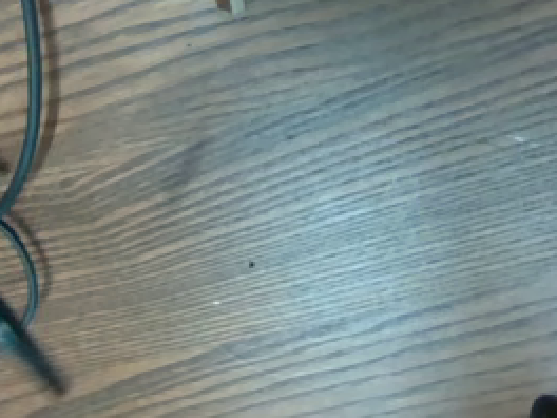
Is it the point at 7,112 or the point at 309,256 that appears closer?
the point at 7,112

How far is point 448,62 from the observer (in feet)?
0.66

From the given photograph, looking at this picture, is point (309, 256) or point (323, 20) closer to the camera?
point (323, 20)

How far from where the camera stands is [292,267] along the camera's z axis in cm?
25.3

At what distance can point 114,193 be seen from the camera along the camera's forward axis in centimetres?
24.3

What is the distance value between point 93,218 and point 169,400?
0.326 ft

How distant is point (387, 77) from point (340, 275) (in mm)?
80

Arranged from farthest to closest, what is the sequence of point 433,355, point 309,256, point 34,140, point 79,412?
point 79,412 > point 433,355 > point 309,256 > point 34,140

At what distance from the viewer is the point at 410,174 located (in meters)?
0.23

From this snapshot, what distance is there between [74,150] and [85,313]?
0.08 metres

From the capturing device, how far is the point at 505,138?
0.703 ft

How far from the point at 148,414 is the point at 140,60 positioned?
6.83 inches

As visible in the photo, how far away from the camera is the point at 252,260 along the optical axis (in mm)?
254

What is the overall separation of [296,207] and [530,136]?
0.258 ft

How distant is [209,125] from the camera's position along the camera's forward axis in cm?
22.4

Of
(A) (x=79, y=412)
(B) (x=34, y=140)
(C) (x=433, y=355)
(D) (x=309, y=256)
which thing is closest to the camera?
(B) (x=34, y=140)

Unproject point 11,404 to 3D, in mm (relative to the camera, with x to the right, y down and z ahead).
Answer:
(-127, 92, 322)

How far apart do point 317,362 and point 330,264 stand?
0.166ft

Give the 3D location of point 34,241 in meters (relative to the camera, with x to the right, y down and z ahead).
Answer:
(-0.095, 0.013, 0.261)

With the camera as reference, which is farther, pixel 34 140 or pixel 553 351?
pixel 553 351

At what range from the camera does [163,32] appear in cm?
20.7

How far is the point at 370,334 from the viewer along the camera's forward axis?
26.8 cm

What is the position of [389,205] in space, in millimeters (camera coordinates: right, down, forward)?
(37, -1, 234)
